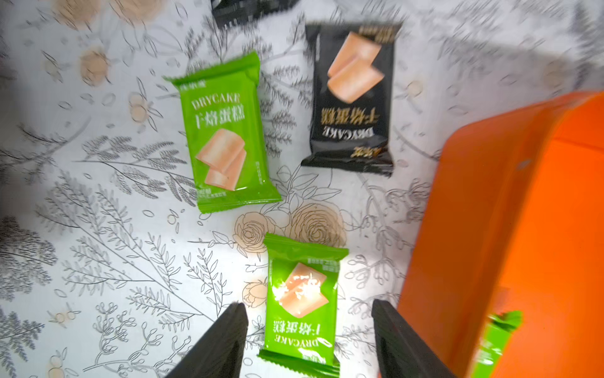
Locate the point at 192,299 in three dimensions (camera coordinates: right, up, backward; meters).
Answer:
(-0.079, -0.071, -0.148)

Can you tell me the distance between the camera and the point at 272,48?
130mm

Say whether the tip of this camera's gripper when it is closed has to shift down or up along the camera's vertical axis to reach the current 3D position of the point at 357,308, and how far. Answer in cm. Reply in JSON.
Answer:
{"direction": "down", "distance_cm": 2.3}

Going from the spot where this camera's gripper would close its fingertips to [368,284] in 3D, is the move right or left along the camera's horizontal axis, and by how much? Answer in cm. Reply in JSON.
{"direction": "right", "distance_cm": 4.1}

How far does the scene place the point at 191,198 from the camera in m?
0.141

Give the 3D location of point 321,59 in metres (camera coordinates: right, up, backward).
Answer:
(0.009, 0.066, -0.116)

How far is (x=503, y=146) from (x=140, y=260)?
21.0 cm

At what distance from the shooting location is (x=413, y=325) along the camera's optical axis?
0.375 ft

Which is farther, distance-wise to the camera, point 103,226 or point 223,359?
point 103,226

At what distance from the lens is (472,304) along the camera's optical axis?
0.261ft

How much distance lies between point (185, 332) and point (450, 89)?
229 mm

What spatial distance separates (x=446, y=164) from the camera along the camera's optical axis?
0.393 ft

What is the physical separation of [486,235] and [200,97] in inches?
5.86

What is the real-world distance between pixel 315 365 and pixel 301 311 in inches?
1.39

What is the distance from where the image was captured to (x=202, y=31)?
131 millimetres

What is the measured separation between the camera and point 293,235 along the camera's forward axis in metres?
0.141

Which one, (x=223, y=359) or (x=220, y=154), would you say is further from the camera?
(x=220, y=154)

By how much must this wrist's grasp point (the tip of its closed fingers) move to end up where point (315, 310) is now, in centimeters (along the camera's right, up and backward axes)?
(0.6, -1.8, -3.5)

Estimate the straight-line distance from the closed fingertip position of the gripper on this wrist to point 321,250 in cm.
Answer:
3.9

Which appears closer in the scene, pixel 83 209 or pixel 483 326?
pixel 483 326

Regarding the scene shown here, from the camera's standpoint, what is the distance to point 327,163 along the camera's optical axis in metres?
0.126

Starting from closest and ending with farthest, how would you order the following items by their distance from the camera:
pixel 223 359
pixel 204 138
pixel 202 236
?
pixel 223 359, pixel 204 138, pixel 202 236

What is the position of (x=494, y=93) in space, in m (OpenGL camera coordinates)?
(0.111, 0.053, -0.125)

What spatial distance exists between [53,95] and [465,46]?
25.9cm

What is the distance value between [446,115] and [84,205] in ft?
0.795

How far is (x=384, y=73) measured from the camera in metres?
0.115

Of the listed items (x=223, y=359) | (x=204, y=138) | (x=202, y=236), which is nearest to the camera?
(x=223, y=359)
